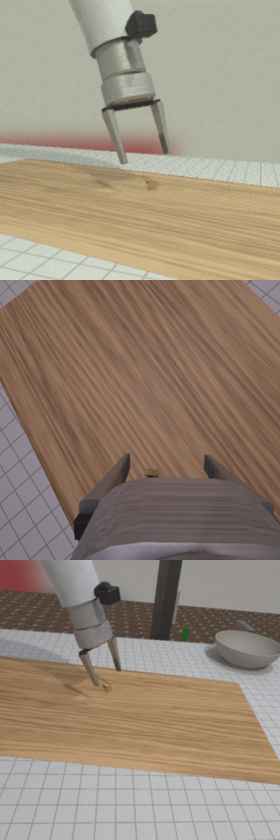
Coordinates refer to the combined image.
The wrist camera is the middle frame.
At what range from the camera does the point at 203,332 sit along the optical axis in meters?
0.21

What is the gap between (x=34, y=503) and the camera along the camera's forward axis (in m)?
0.23

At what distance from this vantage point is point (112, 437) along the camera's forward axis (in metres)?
0.22

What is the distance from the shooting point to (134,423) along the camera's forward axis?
216mm

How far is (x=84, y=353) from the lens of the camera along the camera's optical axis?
24.8cm

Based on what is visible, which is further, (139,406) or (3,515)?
(3,515)

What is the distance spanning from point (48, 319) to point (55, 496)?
24.2 centimetres

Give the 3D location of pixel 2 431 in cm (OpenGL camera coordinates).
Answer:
(-18.5, -1.6, -26.1)

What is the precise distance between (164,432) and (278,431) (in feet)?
0.40

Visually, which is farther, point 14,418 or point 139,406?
point 14,418

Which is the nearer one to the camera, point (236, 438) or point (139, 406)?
point (236, 438)

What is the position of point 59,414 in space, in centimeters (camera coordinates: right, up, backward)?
(-10.3, 0.6, -24.3)

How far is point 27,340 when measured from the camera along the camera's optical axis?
0.901 ft

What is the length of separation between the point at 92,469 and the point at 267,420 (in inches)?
8.10

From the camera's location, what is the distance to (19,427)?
256 mm

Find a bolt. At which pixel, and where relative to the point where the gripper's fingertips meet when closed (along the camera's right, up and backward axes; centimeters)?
(150, 472), offset (-1.2, -2.1, -3.7)

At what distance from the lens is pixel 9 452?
0.831 feet

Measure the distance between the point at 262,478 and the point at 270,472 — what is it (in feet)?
0.04
